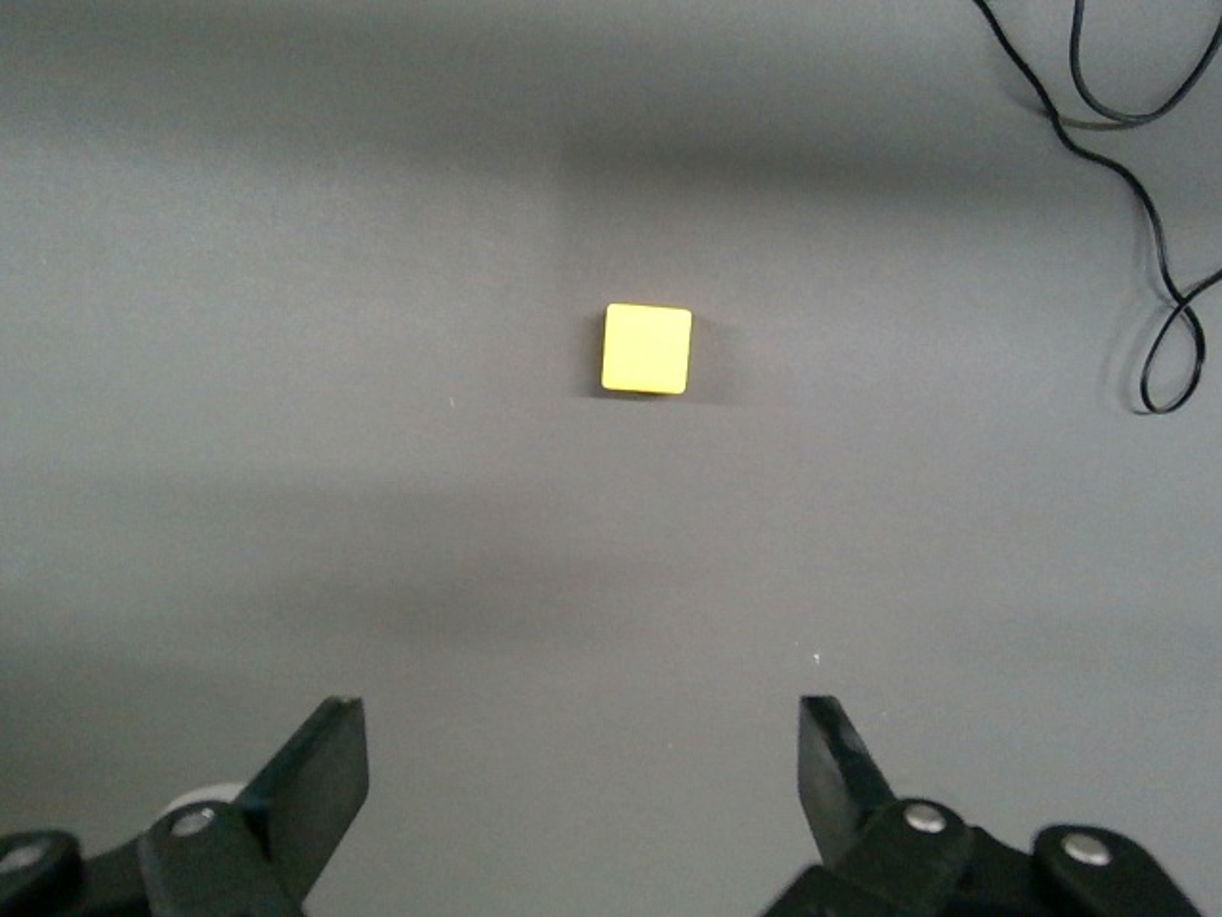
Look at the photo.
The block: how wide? around 5.0 cm
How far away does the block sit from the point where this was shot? around 44.2 cm
